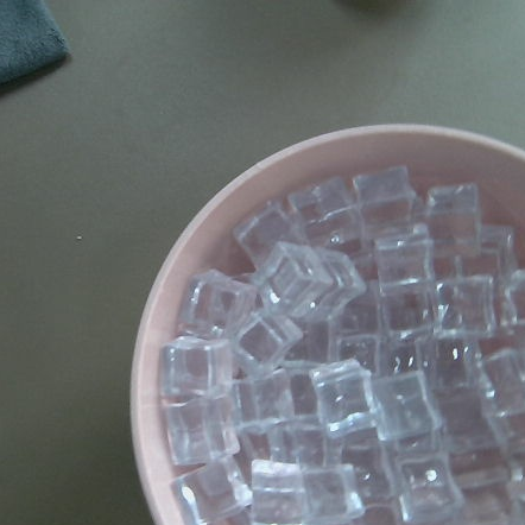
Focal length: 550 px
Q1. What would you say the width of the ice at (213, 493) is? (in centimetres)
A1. around 2.7 centimetres

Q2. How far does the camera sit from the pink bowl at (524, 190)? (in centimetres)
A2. around 21.9 centimetres

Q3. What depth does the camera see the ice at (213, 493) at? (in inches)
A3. around 8.1 inches

